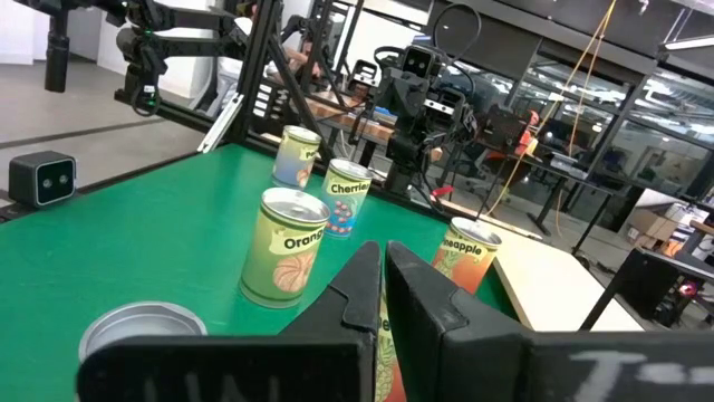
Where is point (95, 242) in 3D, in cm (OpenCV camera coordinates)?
(-25.4, 4.2, 35.5)

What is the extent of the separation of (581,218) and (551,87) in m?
1.745

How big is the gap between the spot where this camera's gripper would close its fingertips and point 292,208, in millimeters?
226

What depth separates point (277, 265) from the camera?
327 mm

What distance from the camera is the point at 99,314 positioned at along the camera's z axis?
0.281 meters

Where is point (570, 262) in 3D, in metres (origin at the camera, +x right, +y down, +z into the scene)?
(0.389, 0.112, 0.651)

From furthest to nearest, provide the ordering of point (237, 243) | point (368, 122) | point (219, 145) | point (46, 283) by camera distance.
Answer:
point (368, 122)
point (219, 145)
point (237, 243)
point (46, 283)

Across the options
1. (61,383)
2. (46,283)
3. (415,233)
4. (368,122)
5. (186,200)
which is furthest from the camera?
(368,122)

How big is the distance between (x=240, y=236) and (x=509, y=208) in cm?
441.4

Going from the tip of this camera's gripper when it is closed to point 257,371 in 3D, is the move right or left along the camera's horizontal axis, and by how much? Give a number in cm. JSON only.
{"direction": "left", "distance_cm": 2.0}

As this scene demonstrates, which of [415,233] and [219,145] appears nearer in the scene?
[415,233]

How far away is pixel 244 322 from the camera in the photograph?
0.326m

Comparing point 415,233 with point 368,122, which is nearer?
point 415,233

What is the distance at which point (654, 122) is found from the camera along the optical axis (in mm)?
4223

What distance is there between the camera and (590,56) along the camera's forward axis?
4.169 meters

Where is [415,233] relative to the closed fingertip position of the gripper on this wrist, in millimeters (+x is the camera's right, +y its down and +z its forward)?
(98, 41, 539)

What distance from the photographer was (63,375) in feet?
0.757

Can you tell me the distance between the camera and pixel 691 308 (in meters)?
2.908

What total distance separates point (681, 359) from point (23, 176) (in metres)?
0.480

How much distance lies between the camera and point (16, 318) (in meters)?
0.256

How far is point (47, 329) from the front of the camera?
0.255m

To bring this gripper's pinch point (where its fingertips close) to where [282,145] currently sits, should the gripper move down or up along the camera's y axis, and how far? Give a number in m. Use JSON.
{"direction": "up", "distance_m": 0.112}

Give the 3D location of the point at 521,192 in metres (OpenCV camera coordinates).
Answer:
(2.060, -0.098, 4.486)

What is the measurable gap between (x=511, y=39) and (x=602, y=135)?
1.588 meters

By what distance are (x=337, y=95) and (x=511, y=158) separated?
2758 millimetres

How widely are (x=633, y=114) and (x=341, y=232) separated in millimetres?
5073

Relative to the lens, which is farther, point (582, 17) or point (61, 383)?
point (582, 17)
